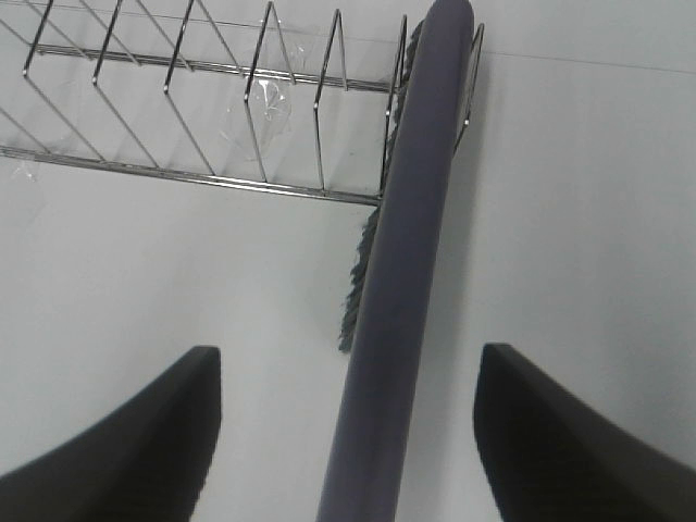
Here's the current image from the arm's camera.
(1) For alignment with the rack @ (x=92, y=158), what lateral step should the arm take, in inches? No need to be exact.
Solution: Left 7 inches
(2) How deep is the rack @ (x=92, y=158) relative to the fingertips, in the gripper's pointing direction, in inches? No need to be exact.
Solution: 11 inches
